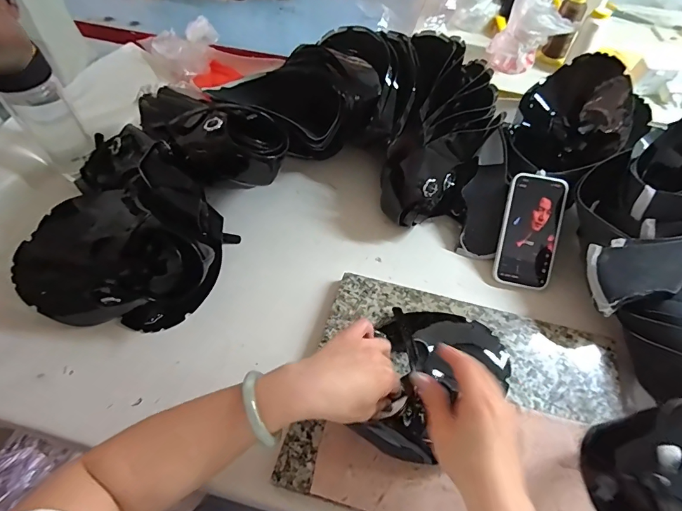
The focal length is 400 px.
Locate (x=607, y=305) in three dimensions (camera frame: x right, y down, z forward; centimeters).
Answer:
(33.3, 6.2, 48.2)

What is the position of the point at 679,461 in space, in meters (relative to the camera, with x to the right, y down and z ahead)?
(0.375, 0.228, 0.423)

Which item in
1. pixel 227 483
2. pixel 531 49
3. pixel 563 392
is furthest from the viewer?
pixel 531 49

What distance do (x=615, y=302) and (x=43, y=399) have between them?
70.3 centimetres

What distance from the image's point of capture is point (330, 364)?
1.198ft

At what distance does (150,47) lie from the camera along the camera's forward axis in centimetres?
89.0

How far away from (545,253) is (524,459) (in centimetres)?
29.3

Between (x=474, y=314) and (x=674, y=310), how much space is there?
0.776 ft

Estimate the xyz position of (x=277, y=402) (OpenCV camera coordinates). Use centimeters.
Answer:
(-5.4, 12.8, 34.9)

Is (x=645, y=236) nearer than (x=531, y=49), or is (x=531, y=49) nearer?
(x=645, y=236)

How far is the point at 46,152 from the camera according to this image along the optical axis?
0.69m

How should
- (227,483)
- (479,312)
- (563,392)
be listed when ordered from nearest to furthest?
(227,483), (563,392), (479,312)

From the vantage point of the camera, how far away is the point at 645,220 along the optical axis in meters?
0.49

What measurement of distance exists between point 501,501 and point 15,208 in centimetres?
76.8

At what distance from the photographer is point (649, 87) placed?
0.73 m

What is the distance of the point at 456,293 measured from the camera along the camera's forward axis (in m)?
0.59

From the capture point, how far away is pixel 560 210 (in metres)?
0.58

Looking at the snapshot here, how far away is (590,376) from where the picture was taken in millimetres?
491

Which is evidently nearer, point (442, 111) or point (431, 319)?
point (431, 319)

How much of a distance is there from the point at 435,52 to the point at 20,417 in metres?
0.75

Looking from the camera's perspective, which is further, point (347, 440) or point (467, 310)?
point (467, 310)

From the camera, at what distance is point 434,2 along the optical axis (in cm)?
95.9

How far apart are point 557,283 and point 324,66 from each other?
0.50 metres
